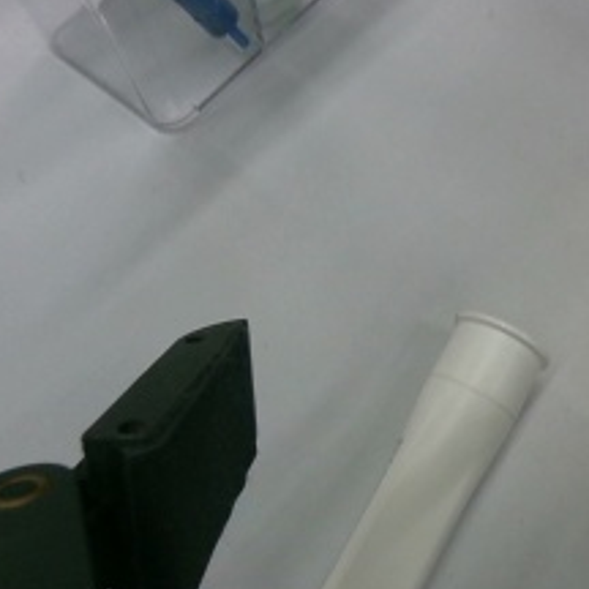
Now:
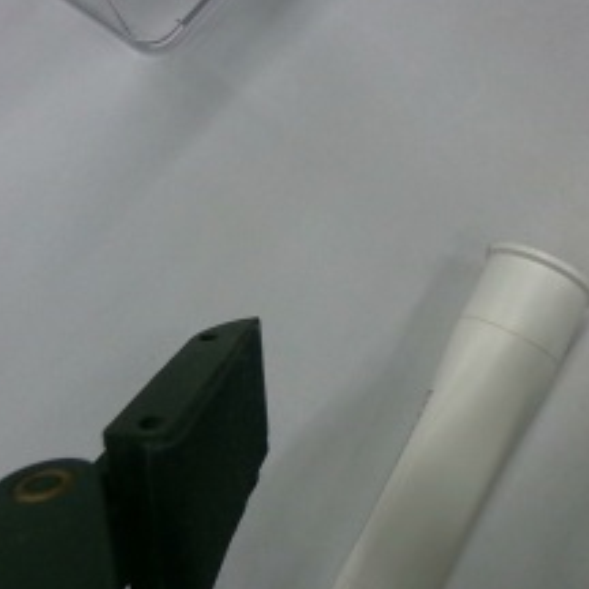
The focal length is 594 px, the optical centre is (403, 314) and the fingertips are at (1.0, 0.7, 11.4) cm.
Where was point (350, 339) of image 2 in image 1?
[330, 391]
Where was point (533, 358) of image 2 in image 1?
[493, 413]
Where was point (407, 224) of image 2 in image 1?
[385, 293]
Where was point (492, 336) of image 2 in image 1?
[457, 392]
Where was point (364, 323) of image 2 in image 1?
[343, 377]
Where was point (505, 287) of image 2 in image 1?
[470, 351]
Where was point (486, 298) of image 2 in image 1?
[453, 359]
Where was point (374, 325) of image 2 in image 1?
[353, 380]
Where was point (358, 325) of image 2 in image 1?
[338, 380]
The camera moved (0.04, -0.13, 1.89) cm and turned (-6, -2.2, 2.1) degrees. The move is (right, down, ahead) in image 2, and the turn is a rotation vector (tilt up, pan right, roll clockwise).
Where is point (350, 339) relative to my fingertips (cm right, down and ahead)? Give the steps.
In image 1: (330, 391)
Lens distortion: small
With the camera's turn undone = (330, 391) rotated by (6, 2.2, -2.1) degrees = (355, 330)
Parallax in y = 330 - 339 = -9 px, too small to triangulate
Depth: about 14.5 cm
Right of the camera = (x - centre x) * depth / focal length = (350 - 403) * 14.5 / 594 = -1.3 cm
Down from the camera = (y - centre y) * depth / focal length = (339 - 314) * 14.5 / 594 = 0.6 cm
Offset = (right, down, depth) - fingertips = (-1.3, 0.6, 14.5) - (1.0, 0.7, 11.4) = (-2.3, -0.1, 3.1) cm
Would closing now pinch that exact spot? no
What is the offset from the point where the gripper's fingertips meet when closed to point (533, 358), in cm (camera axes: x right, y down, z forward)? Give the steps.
In image 1: (493, 413)
Lens distortion: small
With the camera's turn undone = (493, 413) rotated by (6, 2.2, -2.1) degrees = (518, 347)
Parallax in x = 518 - 533 = -15 px
Pixels from centre = 518 - 403 = 115 px
Depth = (focal length * move right - pixels from centre * move ahead) / parallax = (594 * 0.04 - 115 * 1.89) / (-15) = (23.76 - 217.35) / (-15) = -193.59 / (-15) = 12.9 cm
Right of the camera = (x - centre x) * depth / focal length = (533 - 403) * 12.9 / 594 = 2.8 cm
Down from the camera = (y - centre y) * depth / focal length = (358 - 314) * 12.9 / 594 = 1.0 cm
Offset = (right, down, depth) - fingertips = (2.8, 1.0, 12.9) - (1.0, 0.7, 11.4) = (1.8, 0.3, 1.5) cm
Would closing now pinch that exact spot? maybe
